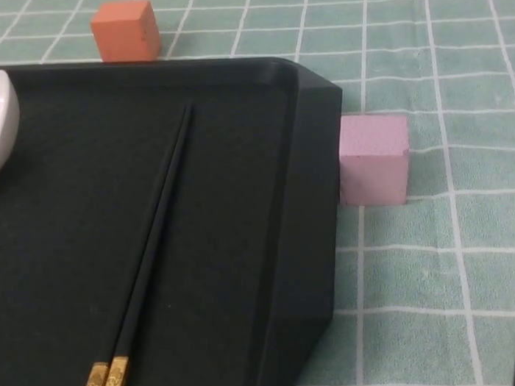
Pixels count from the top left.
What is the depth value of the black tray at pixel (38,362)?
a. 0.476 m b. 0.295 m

b. 0.295 m

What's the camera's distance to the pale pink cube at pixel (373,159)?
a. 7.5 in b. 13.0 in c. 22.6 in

b. 13.0 in

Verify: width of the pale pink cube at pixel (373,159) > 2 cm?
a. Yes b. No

a. Yes

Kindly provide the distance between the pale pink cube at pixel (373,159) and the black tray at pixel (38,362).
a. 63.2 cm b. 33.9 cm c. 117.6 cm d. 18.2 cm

d. 18.2 cm

